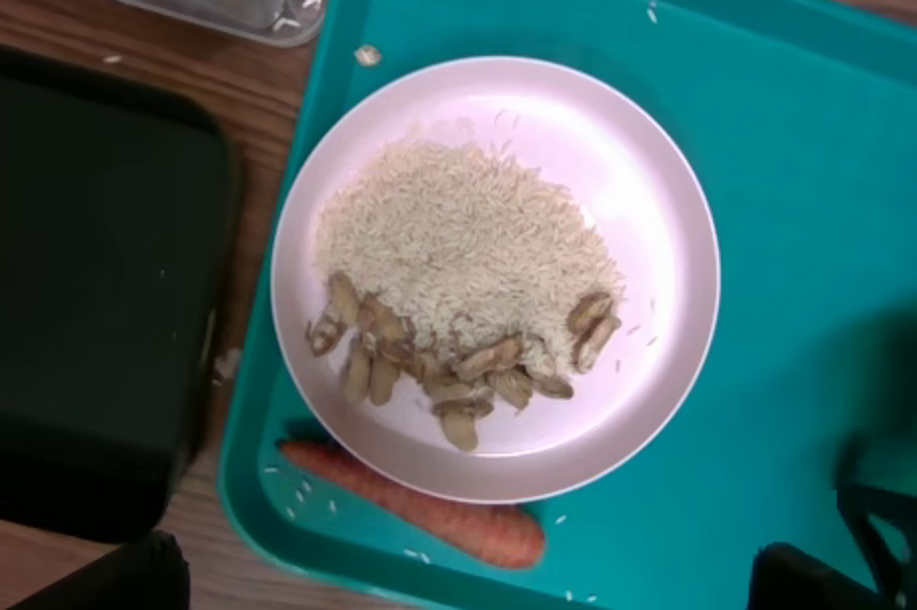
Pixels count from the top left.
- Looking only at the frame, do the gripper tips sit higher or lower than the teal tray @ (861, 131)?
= lower
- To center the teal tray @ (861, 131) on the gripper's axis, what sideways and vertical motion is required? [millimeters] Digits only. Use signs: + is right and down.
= [169, -31]
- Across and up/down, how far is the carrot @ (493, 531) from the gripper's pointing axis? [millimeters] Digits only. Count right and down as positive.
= [11, 133]
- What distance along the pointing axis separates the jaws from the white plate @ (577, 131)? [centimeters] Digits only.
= 21.3
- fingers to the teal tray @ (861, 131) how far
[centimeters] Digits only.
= 27.9
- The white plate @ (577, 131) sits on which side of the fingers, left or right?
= right
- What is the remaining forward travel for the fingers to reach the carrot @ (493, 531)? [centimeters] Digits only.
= 15.4
